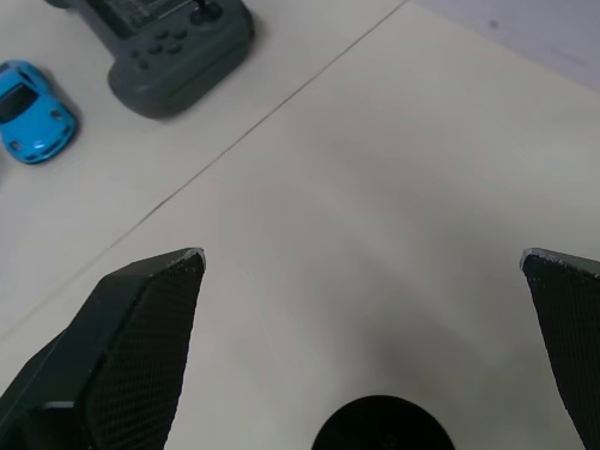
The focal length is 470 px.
Relative to the camera, the spot at pixel (82, 153) sits at a depth of 0.306 meters.
From the viewpoint of this photo, the spot at pixel (335, 425) is 0.164 meters away.
By my estimate, the spot at pixel (291, 316) is 0.211 meters from the camera.
From the viewpoint of this photo, the spot at pixel (198, 210) is 0.257 meters away.
Of the spot at pixel (259, 14) and the spot at pixel (133, 206), the more distant from the viewpoint is the spot at pixel (259, 14).
